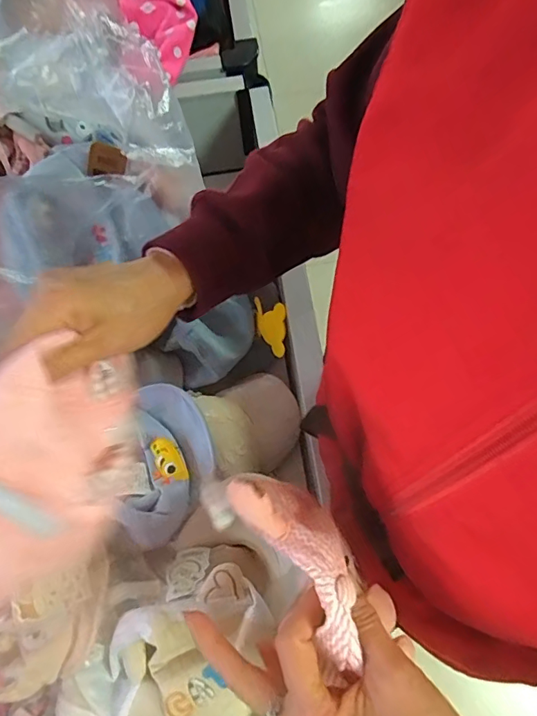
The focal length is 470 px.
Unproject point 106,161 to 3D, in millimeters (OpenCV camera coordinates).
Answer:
(-175, -211, 510)

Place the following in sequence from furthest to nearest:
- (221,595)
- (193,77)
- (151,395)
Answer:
1. (193,77)
2. (151,395)
3. (221,595)

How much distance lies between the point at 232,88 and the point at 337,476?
0.579 meters

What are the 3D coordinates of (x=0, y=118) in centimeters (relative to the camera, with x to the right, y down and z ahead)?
(-29.8, -26.6, 52.6)

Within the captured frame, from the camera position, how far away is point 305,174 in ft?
1.147

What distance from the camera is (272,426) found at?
1.972 ft

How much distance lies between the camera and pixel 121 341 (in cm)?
28.7

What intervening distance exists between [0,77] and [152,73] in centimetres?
15.9

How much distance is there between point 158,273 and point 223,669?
0.233m

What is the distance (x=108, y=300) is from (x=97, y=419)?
8.6 cm

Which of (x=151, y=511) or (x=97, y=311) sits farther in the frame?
(x=151, y=511)

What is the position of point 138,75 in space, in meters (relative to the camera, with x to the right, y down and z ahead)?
(-0.130, -0.284, 0.476)

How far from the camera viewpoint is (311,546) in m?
0.256

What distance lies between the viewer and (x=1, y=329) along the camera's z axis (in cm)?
47.5

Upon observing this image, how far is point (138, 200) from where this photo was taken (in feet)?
1.428

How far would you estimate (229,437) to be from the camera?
554 mm

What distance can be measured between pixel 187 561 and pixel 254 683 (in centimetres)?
25.2

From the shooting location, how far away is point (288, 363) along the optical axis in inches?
23.95

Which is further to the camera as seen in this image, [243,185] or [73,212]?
[73,212]

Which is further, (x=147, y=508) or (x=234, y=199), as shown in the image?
(x=147, y=508)

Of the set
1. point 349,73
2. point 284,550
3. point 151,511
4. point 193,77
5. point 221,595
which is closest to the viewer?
point 284,550

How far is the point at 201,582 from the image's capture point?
1.488 ft

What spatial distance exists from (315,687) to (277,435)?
378 millimetres
